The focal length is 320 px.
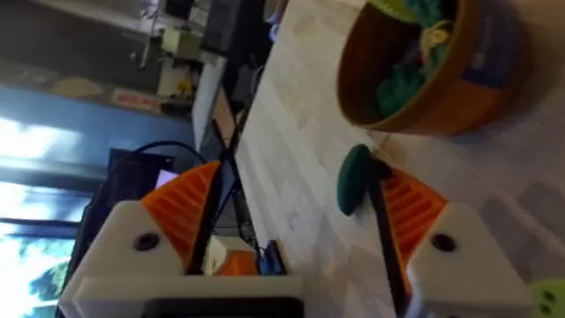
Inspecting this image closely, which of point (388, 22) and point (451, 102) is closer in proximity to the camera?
point (451, 102)

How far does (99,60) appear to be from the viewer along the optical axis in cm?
451.8

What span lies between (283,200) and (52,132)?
312.0 centimetres

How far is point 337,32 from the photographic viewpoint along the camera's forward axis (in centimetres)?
55.1

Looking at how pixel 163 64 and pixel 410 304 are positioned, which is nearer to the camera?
pixel 410 304

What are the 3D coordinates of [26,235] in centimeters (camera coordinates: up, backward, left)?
(-66.2, -262.3, 211.7)

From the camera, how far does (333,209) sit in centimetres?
46.6

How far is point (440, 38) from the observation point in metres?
0.229

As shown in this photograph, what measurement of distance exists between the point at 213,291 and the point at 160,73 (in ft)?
17.204

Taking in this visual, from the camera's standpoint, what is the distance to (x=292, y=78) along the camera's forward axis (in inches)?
27.40

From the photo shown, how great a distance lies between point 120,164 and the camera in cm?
182.9

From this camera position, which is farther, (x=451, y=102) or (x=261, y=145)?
(x=261, y=145)

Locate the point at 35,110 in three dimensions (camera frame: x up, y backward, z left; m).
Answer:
(0.375, -2.792, 2.171)

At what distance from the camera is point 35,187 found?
289.0 cm

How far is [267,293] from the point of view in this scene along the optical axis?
0.113m

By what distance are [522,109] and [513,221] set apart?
0.087 meters

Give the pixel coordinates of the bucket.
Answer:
(432, 71)

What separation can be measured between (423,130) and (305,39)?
47.1 centimetres

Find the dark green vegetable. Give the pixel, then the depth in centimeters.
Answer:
[355,177], 39.5 centimeters
